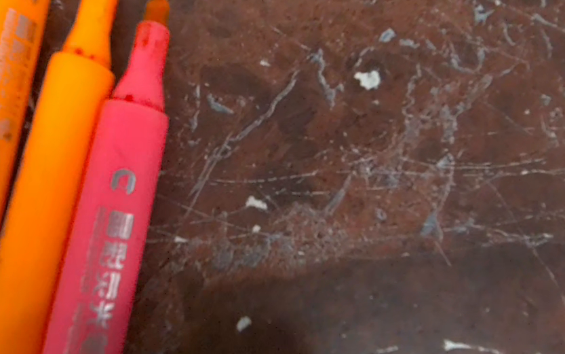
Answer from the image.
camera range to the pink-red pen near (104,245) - 90 mm
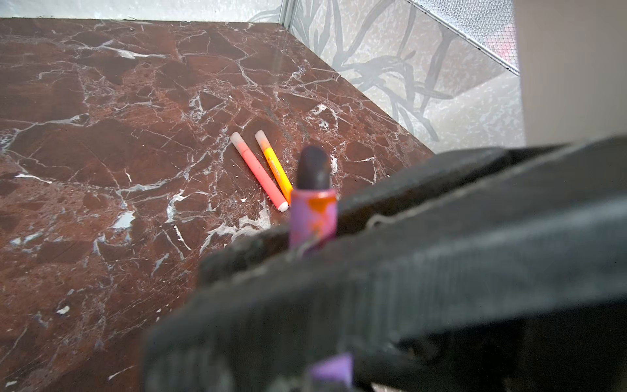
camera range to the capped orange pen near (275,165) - 317 mm
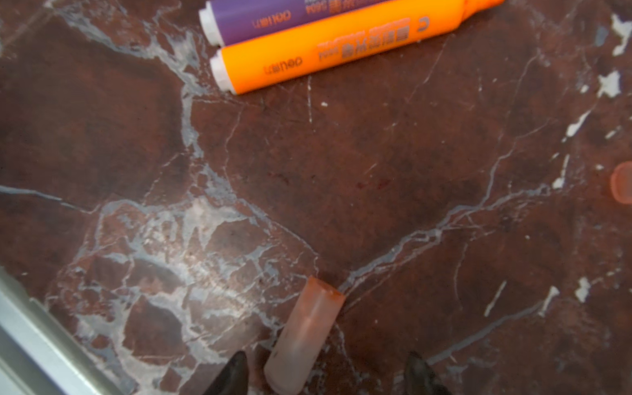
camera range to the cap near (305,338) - 95 mm
